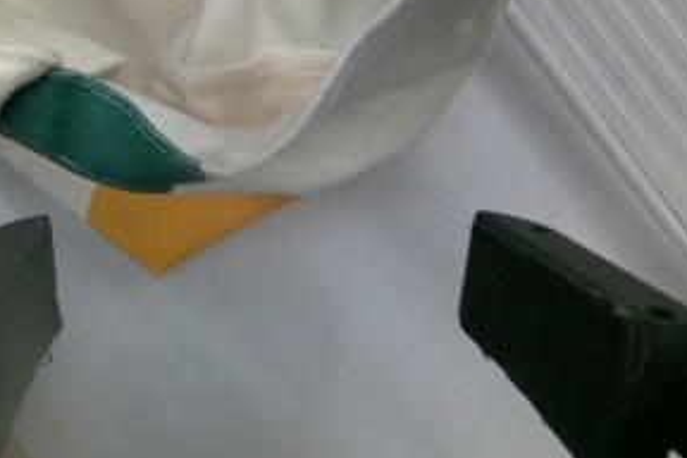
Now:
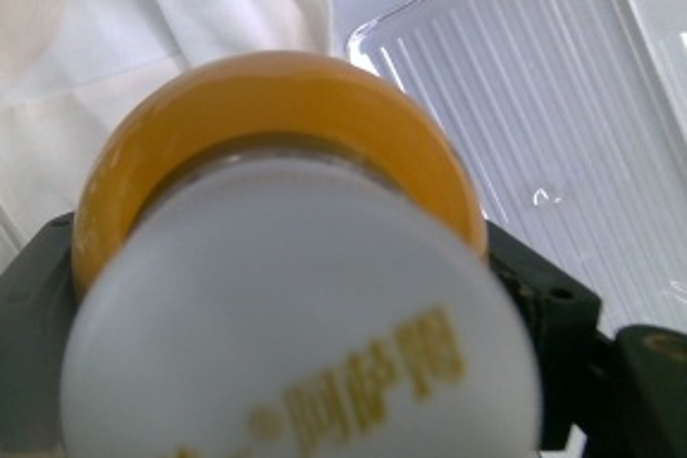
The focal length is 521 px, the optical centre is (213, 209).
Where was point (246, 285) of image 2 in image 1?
out of view
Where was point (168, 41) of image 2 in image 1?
out of view
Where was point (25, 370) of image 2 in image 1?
moved
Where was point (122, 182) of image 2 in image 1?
moved
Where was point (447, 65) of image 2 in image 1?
out of view
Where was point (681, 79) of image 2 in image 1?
out of view
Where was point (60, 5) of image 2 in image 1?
out of view
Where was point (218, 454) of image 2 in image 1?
out of view
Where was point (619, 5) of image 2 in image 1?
out of view
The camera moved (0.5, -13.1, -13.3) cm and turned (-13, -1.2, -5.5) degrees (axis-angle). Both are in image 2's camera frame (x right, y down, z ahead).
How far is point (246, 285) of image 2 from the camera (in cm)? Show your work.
In image 1: out of view, so can't triangulate
Depth by eye ≈ 5.5 cm
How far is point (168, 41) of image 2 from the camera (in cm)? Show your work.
In image 1: out of view, so can't triangulate
Depth by eye ≈ 29.5 cm
